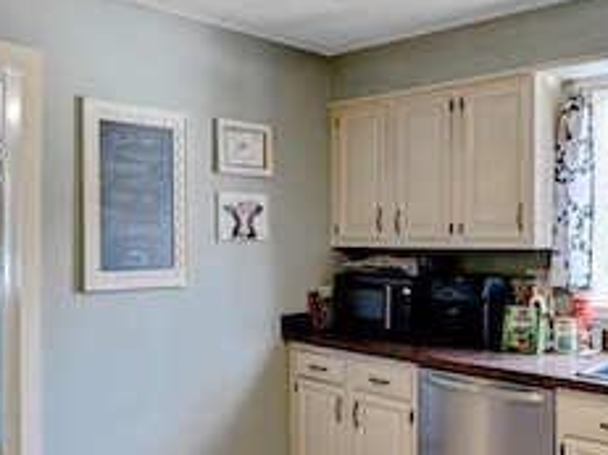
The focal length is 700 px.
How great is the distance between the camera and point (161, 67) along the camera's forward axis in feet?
10.5

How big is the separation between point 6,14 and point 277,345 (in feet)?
6.66

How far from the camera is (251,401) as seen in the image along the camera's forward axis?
11.7 ft

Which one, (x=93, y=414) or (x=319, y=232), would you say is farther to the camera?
(x=319, y=232)

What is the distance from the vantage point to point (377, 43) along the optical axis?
3.76m

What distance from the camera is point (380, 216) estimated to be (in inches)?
145

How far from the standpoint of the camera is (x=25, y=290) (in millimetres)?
2693

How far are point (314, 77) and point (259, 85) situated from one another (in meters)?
0.44

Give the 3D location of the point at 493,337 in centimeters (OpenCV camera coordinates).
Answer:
(87, 51, 322)

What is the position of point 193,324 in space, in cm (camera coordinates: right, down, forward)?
(-52, 46, 331)

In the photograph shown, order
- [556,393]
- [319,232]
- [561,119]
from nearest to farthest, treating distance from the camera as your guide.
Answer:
1. [556,393]
2. [561,119]
3. [319,232]

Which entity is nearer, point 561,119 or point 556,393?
point 556,393

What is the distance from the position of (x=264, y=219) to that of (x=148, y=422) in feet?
3.73

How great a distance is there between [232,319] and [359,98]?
1373 millimetres

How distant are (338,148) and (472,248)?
1.00 m

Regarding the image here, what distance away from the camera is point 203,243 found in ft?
11.0

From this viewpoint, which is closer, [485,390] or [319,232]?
[485,390]

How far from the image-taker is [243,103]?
11.6 feet

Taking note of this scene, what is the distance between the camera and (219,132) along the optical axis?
3396mm

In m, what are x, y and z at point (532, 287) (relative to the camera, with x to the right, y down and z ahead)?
(1.08, 0.29, 3.31)

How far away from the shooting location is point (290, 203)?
3748 mm

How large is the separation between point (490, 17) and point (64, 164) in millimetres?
2038

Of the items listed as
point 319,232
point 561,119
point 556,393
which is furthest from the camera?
point 319,232
